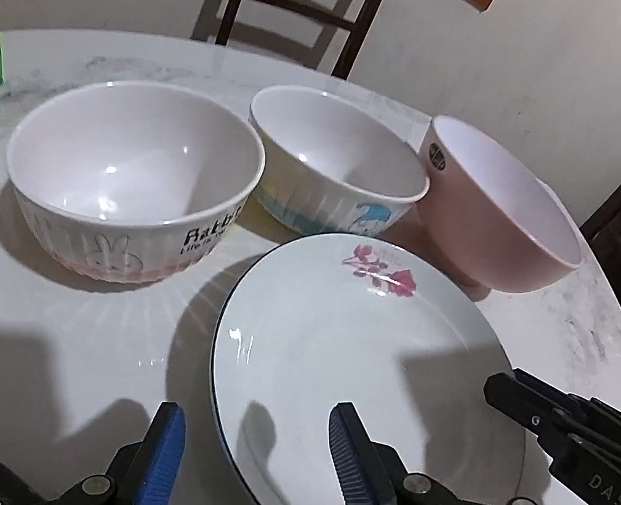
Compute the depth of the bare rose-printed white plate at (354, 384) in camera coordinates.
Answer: 17.9 cm from the camera.
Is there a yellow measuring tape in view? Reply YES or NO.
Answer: NO
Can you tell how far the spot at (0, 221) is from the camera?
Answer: Looks like 15.6 cm.
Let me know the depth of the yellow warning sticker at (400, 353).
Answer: I don't see any yellow warning sticker in this image.
